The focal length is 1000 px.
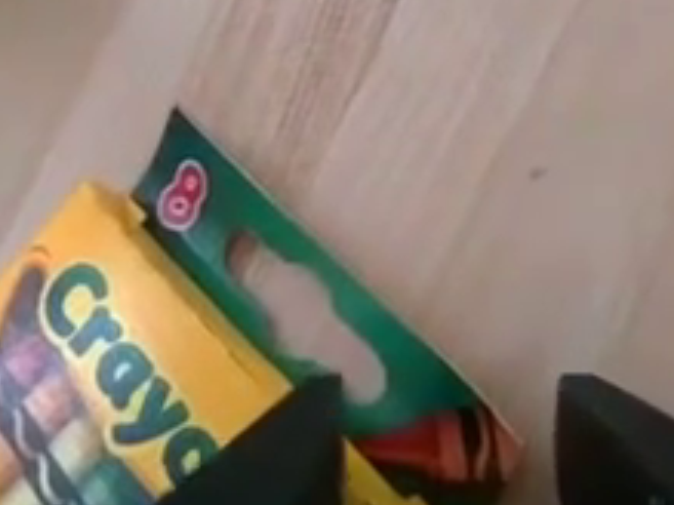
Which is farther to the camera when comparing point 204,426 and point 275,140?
point 275,140

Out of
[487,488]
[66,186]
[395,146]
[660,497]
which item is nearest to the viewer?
[660,497]

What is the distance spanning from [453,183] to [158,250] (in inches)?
1.61

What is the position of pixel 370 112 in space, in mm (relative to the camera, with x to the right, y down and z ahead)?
(5, -19, 137)

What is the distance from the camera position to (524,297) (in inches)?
4.70

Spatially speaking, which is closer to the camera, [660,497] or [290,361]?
[660,497]

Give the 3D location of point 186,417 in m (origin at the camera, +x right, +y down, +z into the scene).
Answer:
(-0.018, 0.020, 0.121)

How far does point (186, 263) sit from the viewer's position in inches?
5.39

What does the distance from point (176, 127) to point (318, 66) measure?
0.87 inches

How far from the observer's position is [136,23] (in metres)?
0.161

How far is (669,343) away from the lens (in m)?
0.111

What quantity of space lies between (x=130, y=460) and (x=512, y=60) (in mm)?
70

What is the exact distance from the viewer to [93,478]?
12.3cm

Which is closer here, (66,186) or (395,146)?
(395,146)

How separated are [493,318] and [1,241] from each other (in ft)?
0.266

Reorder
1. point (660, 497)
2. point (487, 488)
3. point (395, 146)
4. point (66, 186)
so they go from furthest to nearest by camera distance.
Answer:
point (66, 186) → point (395, 146) → point (487, 488) → point (660, 497)

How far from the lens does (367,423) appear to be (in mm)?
118

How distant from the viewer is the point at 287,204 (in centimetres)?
13.8

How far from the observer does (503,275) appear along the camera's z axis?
121mm

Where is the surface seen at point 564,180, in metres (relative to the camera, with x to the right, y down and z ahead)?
(0.028, -0.009, 0.122)

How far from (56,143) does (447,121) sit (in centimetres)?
6.5

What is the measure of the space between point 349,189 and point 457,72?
0.021 metres

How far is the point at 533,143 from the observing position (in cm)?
12.5
